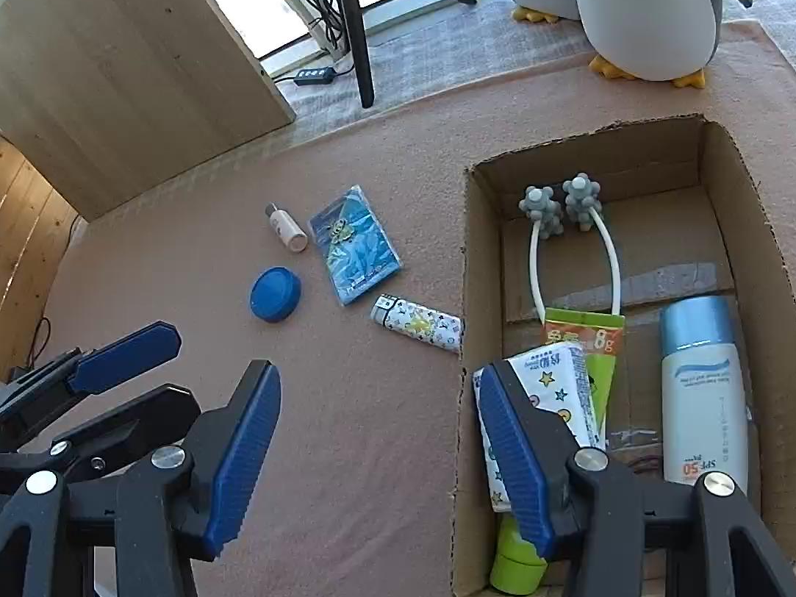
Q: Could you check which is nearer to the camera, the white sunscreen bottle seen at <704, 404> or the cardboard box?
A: The white sunscreen bottle is closer.
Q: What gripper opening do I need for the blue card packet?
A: Best guess: 56 mm.
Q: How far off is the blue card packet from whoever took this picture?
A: It's about 383 mm away.
